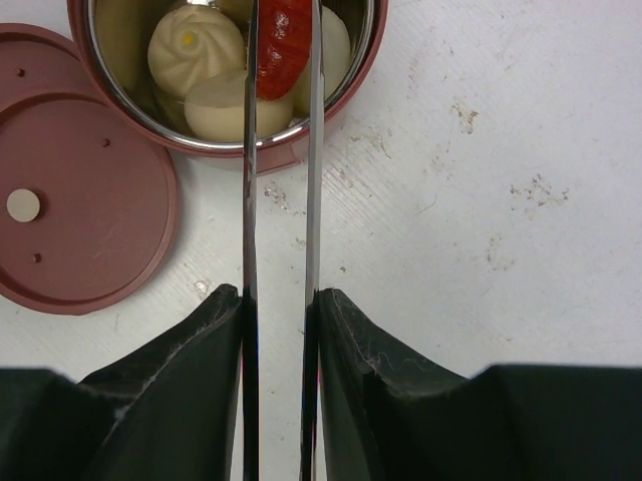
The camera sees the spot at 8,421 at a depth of 2.9 cm.
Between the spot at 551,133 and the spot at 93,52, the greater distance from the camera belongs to the spot at 551,133.
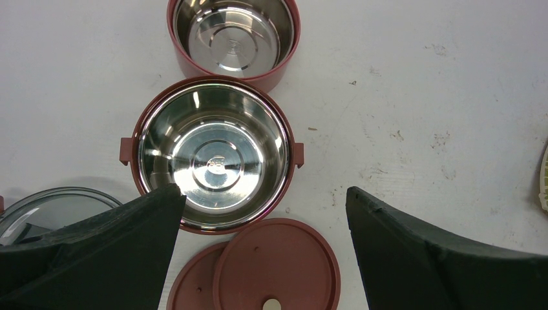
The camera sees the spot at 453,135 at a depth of 40.6 cm.
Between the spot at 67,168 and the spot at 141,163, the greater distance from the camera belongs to the spot at 67,168.
